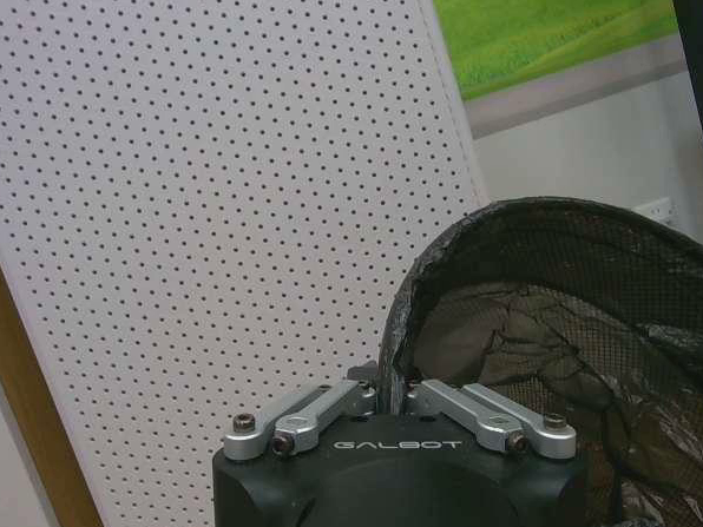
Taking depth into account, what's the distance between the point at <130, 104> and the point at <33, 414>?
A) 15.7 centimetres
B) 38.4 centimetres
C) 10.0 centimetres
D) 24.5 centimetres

B) 38.4 centimetres

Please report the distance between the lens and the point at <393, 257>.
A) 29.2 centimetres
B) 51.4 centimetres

B) 51.4 centimetres

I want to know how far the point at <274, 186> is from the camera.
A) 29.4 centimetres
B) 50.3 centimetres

B) 50.3 centimetres

